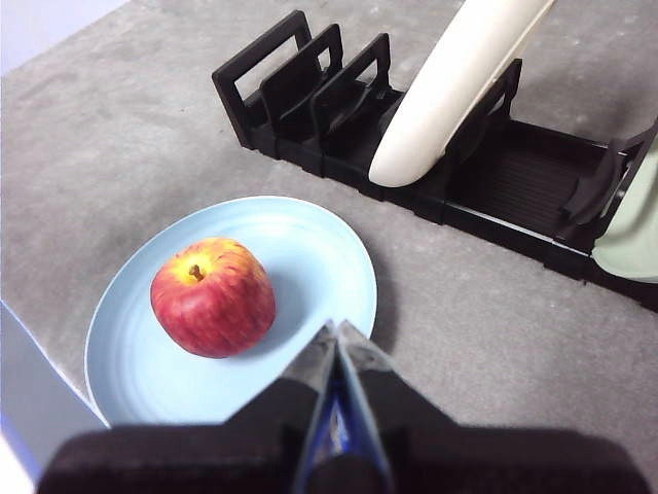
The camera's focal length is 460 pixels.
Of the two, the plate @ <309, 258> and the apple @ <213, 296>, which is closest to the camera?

The apple

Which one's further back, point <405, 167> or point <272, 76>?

Point <272, 76>

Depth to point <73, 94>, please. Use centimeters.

Approx. 58.3 centimeters

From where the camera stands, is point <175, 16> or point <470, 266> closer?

Point <470, 266>

